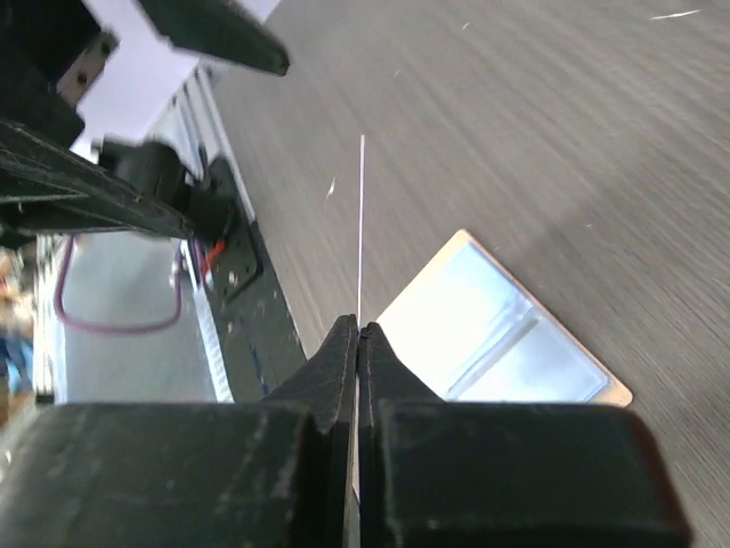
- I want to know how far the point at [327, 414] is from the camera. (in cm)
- 7.0 cm
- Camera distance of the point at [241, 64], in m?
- 0.214 m
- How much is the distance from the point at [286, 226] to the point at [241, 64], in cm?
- 25.8 cm
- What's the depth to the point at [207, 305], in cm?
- 51.4 cm
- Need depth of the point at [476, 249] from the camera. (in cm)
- 32.5 cm
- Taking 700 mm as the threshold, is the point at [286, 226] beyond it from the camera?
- Nope
